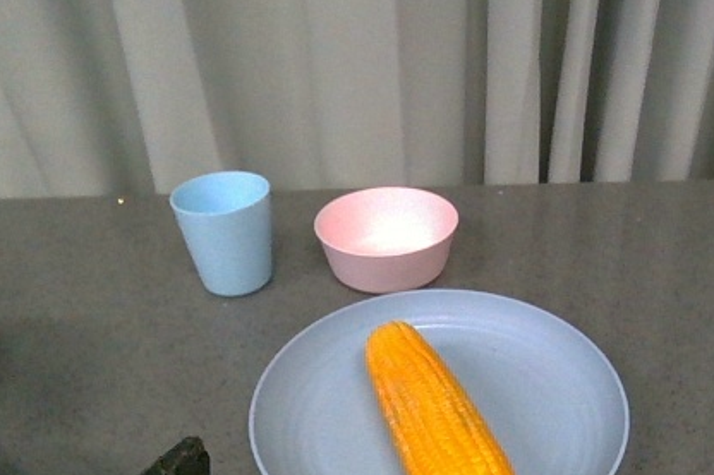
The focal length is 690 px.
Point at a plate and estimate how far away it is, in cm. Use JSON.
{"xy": [538, 378], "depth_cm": 46.1}
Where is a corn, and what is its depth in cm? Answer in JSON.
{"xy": [457, 467], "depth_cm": 34.6}
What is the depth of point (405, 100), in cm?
68.3
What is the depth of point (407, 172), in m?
0.728
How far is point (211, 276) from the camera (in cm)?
54.8
